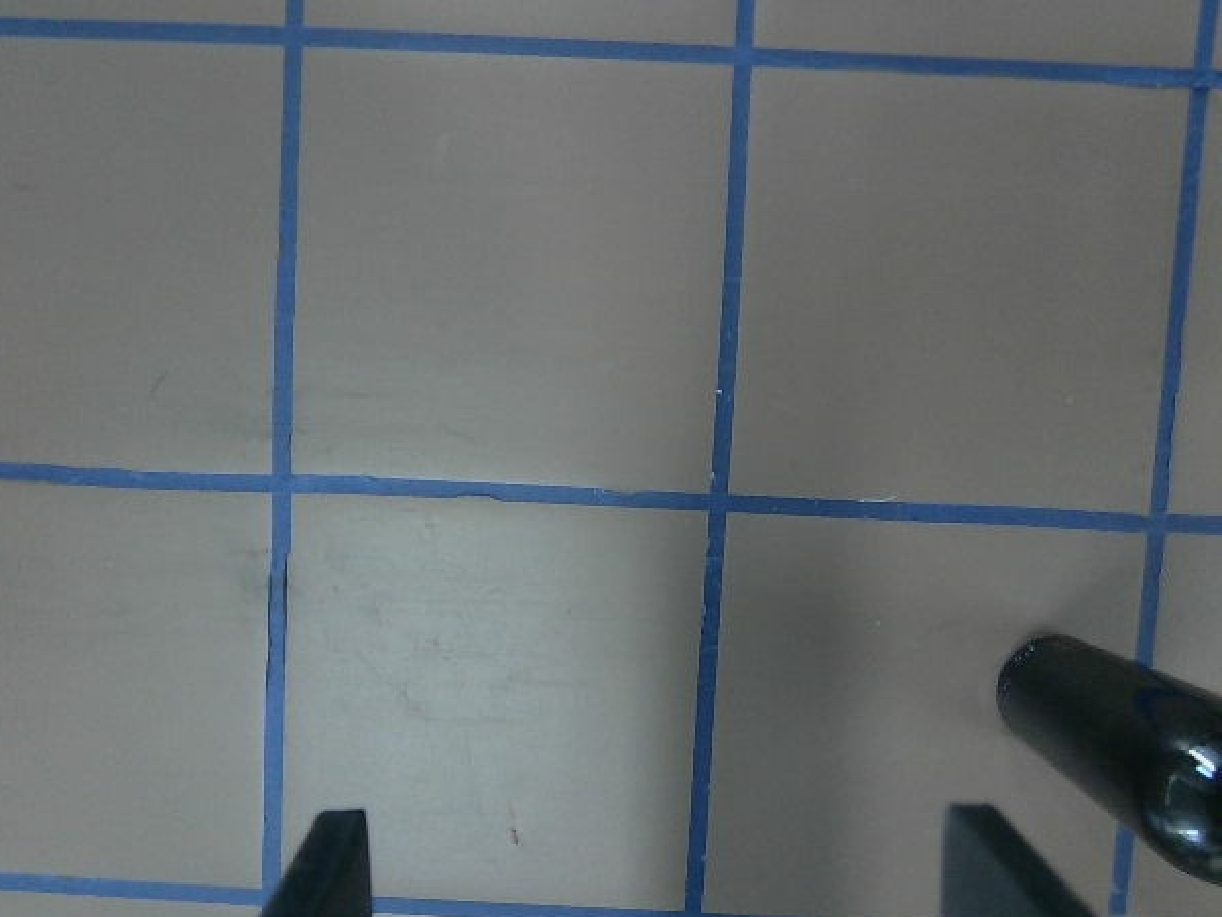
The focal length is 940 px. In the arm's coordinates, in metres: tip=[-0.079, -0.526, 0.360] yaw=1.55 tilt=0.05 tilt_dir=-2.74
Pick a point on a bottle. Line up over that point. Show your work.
Bottle: at (1133, 732)
Spot straight below the gripper: (613, 555)
Offset right in the image ≈ 0.219 m
Offset up in the image ≈ -0.061 m
Image right, in the arm's axes = (cos(yaw), sin(yaw)) = (cos(1.55), sin(1.55)) = (0.021, 1.000)
Image up, in the arm's axes = (-sin(yaw), cos(yaw)) = (-1.000, 0.021)
Move = offset right × image right + offset up × image up = 0.219 × (0.021, 1.000) + (-0.061) × (-1.000, 0.021) = (0.066, 0.218) m
Goal = tip + move = (-0.079, -0.526) + (0.066, 0.218) = (-0.013, -0.308) m
Distance to move = √(0.066² + 0.218²) = 0.228 m
Lined up to begin with (within 0.02 m)? 0.228 ≥ 0.02, so no
